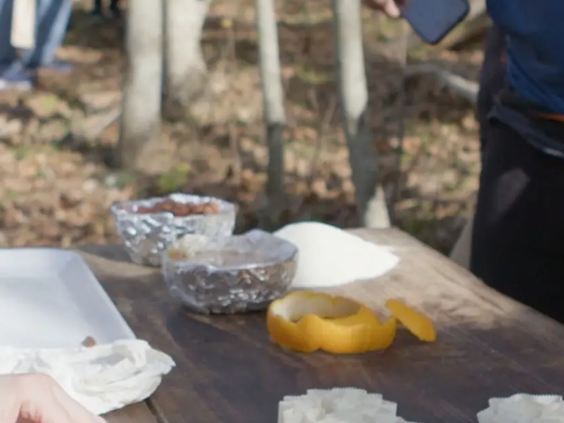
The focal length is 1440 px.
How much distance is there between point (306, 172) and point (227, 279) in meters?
5.75

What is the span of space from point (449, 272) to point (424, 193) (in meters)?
4.95

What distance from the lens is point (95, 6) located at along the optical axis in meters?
14.3

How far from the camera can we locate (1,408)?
1.65 metres

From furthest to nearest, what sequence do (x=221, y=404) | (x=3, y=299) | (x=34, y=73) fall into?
(x=34, y=73) → (x=3, y=299) → (x=221, y=404)

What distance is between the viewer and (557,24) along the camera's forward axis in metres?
3.00

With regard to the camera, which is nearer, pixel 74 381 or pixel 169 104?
pixel 74 381

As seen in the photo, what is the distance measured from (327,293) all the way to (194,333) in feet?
0.89

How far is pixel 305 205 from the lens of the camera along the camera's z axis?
24.6ft

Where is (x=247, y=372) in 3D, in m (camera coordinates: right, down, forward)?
(-0.05, 0.25, 2.27)

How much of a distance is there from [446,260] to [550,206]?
28 centimetres

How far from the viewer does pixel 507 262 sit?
323 centimetres

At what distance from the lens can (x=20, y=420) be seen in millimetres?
1674

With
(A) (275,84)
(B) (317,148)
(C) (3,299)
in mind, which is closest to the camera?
(C) (3,299)

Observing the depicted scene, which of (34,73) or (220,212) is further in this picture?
(34,73)

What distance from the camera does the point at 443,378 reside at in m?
2.29

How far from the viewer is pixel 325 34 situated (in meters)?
13.8

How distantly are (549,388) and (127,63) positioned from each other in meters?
6.20

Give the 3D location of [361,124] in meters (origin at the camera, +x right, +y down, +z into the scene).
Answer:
(0.31, -0.34, 5.65)

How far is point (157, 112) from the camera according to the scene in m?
8.18

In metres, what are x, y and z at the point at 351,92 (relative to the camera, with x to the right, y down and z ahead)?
(0.27, -0.47, 5.71)

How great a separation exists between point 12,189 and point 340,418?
20.0 ft

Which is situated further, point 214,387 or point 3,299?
point 3,299
